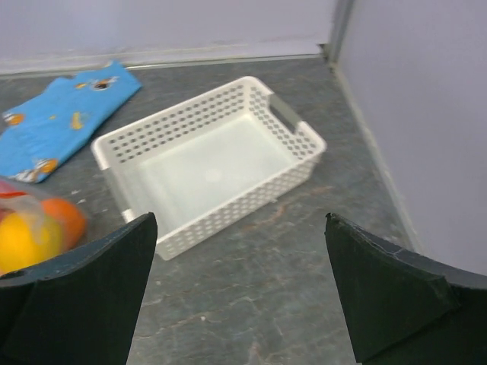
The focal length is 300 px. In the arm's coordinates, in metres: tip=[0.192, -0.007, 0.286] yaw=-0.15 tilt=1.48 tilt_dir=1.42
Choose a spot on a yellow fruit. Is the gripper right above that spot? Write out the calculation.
Yellow fruit: pixel (23, 251)
Going straight down, the gripper lands at: (247, 317)
Error right in the picture ≈ -0.236 m
Error up in the picture ≈ 0.047 m
Picture right, in the arm's axes = (cos(yaw), sin(yaw)) = (cos(-0.15), sin(-0.15)) = (0.989, -0.149)
Picture up, in the arm's axes = (-sin(yaw), cos(yaw)) = (0.149, 0.989)
Move = error right × picture right + error up × picture up = -0.236 × (0.989, -0.149) + 0.047 × (0.149, 0.989) = (-0.226, 0.082) m
Target = tip + move = (0.192, -0.007) + (-0.226, 0.082) = (-0.034, 0.075) m
Length of the move = √((-0.226)² + 0.082²) = 0.240 m
Lined up (within 0.02 m)? 0.240 ≥ 0.02, so no
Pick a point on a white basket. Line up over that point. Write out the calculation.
White basket: pixel (202, 163)
Going straight down, the gripper lands at: (247, 317)
Error right in the picture ≈ -0.076 m
Error up in the picture ≈ 0.253 m
Picture right, in the arm's axes = (cos(yaw), sin(yaw)) = (cos(-0.15), sin(-0.15)) = (0.989, -0.149)
Picture up, in the arm's axes = (-sin(yaw), cos(yaw)) = (0.149, 0.989)
Move = error right × picture right + error up × picture up = -0.076 × (0.989, -0.149) + 0.253 × (0.149, 0.989) = (-0.037, 0.262) m
Target = tip + move = (0.192, -0.007) + (-0.037, 0.262) = (0.155, 0.255) m
Length of the move = √((-0.037)² + 0.262²) = 0.265 m
Lined up to begin with (within 0.02 m)? 0.265 ≥ 0.02, so no
